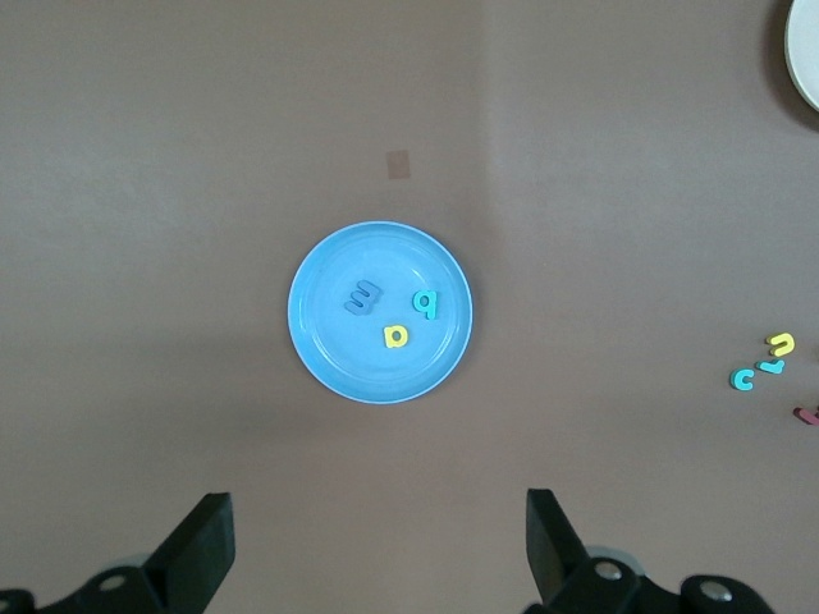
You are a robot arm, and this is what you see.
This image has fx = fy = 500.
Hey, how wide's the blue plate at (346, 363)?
The blue plate at (346, 363) is roughly 7.9 in across.
